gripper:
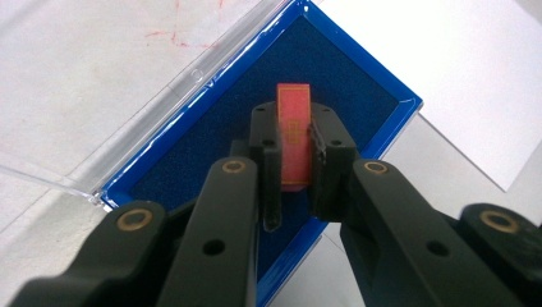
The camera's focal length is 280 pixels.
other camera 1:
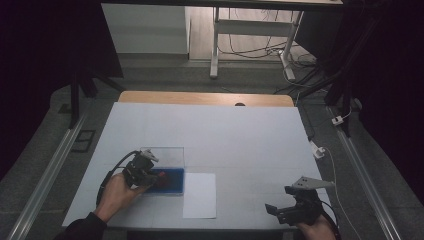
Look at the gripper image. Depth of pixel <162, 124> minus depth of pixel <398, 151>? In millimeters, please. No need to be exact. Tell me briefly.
That's about -29 millimeters.
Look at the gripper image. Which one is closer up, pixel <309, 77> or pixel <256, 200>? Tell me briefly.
Pixel <256, 200>, it seems.
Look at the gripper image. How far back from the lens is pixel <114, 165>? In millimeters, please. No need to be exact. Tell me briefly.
Estimated at 128 millimeters.
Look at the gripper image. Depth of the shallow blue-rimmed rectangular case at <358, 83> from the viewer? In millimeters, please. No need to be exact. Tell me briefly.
About 136 millimeters from the camera.
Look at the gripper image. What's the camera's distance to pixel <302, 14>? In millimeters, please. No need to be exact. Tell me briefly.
Roughly 137 millimeters from the viewpoint.
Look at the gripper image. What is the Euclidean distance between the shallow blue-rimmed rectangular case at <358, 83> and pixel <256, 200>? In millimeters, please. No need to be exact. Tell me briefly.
approx 93 millimeters
